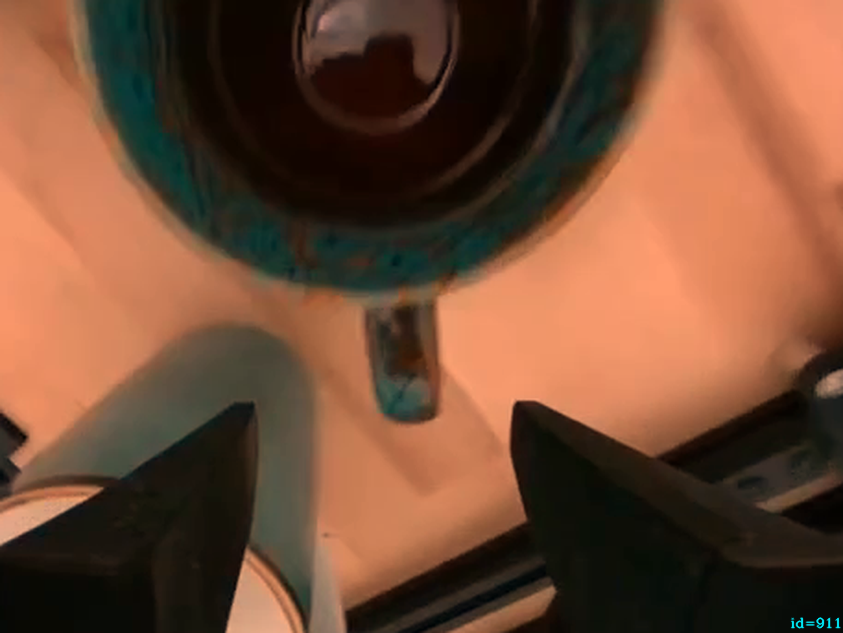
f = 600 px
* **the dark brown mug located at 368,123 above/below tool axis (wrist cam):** 4.7cm up
